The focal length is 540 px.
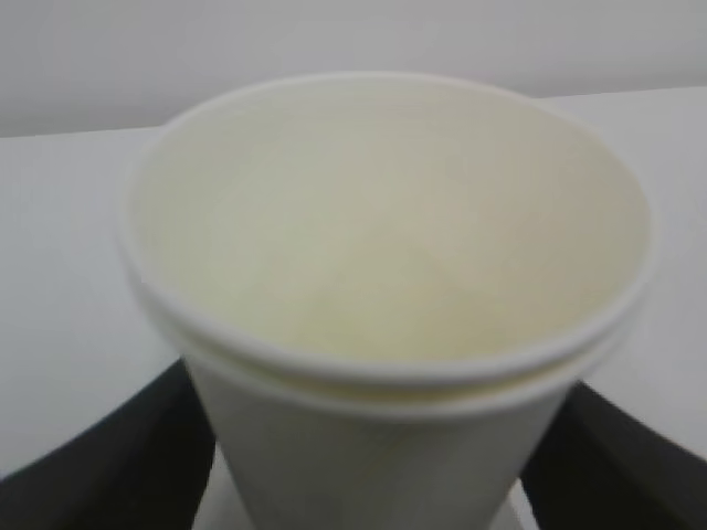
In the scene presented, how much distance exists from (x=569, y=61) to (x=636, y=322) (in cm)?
22.0

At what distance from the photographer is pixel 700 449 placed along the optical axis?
0.462 feet

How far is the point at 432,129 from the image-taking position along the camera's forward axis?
0.107 meters

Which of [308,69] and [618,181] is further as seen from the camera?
[308,69]

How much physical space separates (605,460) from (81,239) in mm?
190

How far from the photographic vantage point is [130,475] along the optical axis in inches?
2.97

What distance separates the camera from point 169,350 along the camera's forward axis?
6.37 inches

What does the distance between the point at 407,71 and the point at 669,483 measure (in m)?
0.285

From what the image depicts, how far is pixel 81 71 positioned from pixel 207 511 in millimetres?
242

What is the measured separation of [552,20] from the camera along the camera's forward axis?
0.321 meters

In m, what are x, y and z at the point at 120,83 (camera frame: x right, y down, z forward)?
(-0.123, -0.086, 0.289)

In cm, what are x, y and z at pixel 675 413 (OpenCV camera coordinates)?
(8.8, 4.5, 15.0)

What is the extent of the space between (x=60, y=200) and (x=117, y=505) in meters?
0.183

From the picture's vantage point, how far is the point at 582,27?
12.89 inches

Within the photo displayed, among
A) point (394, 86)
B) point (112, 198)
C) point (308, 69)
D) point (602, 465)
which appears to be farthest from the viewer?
point (308, 69)

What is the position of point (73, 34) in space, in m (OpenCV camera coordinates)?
(-0.138, -0.104, 0.270)

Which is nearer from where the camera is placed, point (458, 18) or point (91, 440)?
point (91, 440)

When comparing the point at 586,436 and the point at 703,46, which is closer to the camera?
the point at 586,436

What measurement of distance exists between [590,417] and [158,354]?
121mm

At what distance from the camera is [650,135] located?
28.8 centimetres

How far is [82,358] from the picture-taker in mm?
159

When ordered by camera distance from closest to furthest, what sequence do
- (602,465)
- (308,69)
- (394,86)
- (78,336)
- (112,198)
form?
1. (602,465)
2. (394,86)
3. (78,336)
4. (112,198)
5. (308,69)

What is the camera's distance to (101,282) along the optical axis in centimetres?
18.5
